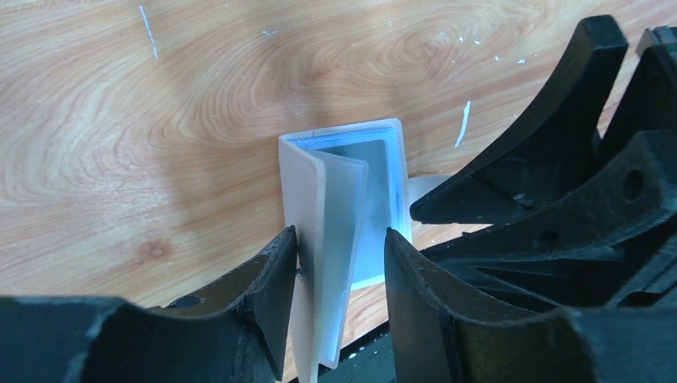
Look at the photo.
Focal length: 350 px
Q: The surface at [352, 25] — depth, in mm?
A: ~196 mm.
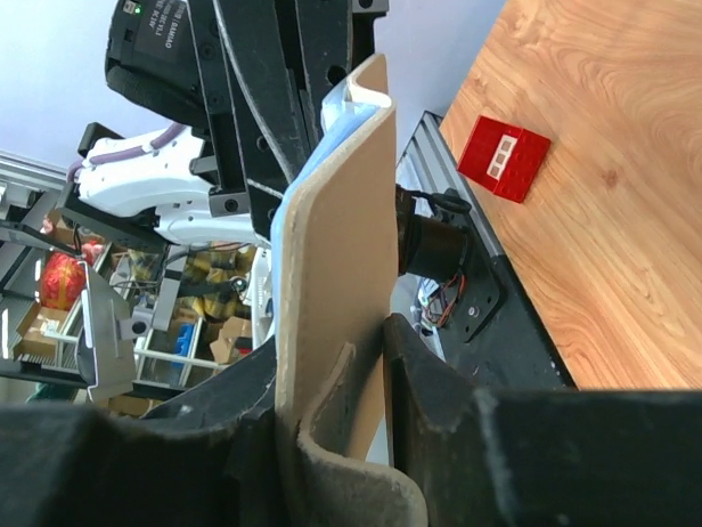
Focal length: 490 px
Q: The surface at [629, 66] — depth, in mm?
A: ~366 mm.
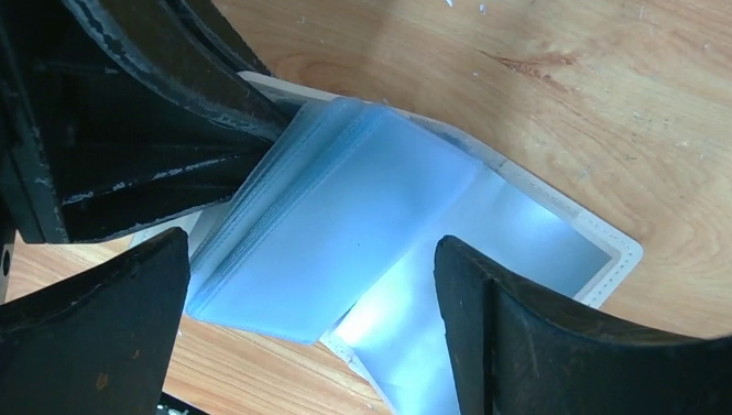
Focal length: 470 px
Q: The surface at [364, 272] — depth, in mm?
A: ~165 mm.
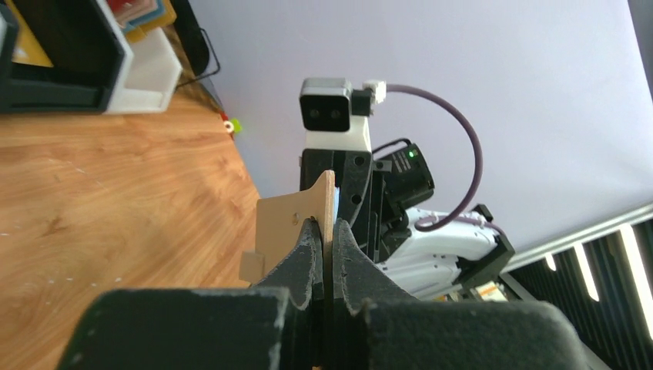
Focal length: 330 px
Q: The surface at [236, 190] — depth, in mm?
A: ~655 mm.
